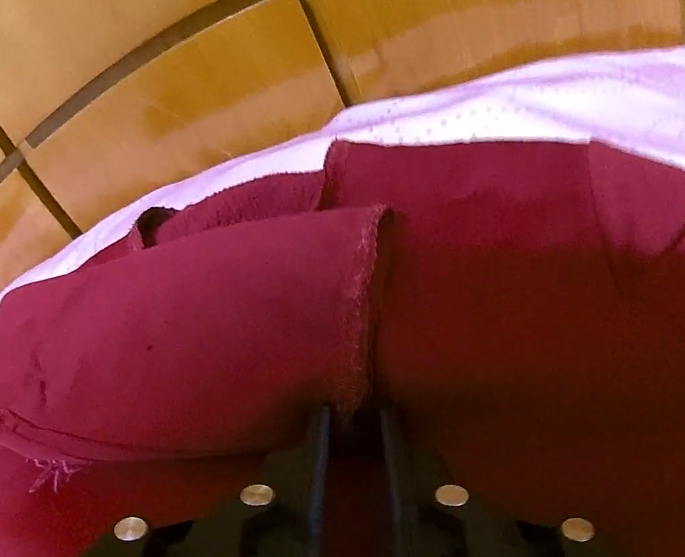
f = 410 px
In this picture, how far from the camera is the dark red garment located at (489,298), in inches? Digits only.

5.1

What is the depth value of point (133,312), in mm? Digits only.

146

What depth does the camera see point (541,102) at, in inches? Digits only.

9.1

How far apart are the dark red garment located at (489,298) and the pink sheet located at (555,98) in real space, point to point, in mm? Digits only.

188

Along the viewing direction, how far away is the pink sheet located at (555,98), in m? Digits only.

0.230

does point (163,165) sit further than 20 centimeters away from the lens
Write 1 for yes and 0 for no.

1

